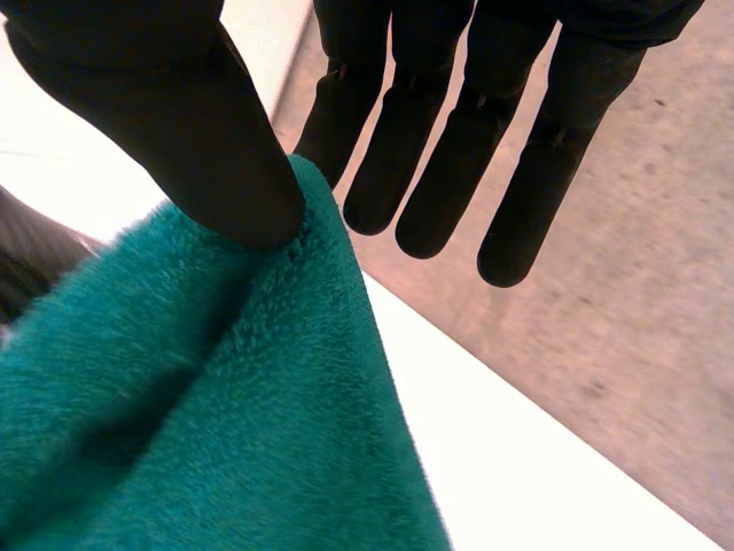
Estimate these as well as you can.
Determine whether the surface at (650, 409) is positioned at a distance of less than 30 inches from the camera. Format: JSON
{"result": true}
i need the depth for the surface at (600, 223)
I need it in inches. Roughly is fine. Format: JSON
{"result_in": 24}
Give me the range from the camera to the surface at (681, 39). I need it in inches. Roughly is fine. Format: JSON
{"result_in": 21}
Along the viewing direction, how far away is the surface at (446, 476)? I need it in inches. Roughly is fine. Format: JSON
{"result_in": 17}
